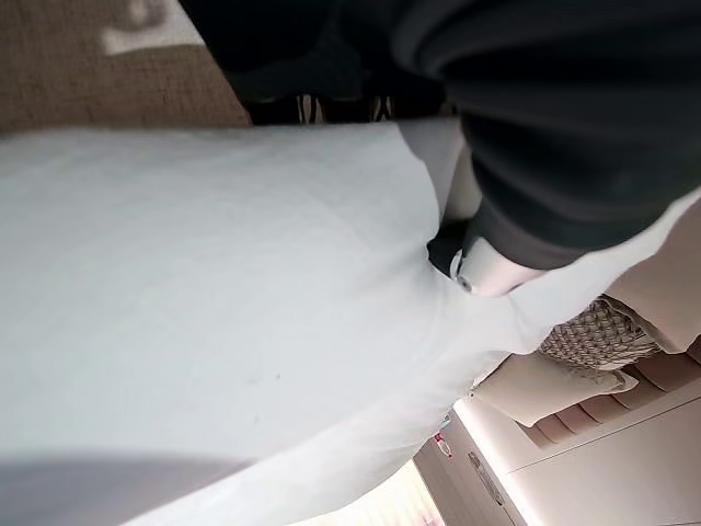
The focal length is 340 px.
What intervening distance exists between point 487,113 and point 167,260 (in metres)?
0.085

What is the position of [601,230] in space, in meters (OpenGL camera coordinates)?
(0.056, 0.012, -0.079)

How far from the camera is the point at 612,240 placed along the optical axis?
0.269 feet

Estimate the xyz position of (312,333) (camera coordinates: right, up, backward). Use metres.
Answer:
(-0.016, -0.017, -0.118)

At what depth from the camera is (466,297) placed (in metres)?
0.153

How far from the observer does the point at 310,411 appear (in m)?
0.134

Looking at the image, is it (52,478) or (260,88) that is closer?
(52,478)

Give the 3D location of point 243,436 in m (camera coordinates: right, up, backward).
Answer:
(-0.041, -0.055, -0.122)

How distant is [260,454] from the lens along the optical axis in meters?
0.132

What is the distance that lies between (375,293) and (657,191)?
0.080 metres

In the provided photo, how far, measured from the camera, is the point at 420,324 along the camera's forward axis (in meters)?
0.142

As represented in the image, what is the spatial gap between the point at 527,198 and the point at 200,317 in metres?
0.091

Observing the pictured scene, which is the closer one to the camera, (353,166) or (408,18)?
(408,18)

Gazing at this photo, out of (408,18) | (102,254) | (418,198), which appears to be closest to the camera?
(408,18)

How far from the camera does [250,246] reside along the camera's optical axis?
0.101 m

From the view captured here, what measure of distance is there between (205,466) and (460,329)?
11.4 cm

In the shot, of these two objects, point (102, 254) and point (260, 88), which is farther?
point (260, 88)

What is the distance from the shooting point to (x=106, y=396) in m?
0.094

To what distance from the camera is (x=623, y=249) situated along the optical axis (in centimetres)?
12.3

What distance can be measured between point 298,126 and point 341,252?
0.042 meters

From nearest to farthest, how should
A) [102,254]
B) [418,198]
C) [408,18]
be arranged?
[408,18] < [102,254] < [418,198]

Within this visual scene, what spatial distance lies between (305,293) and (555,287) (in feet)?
0.360

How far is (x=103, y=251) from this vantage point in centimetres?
8.6
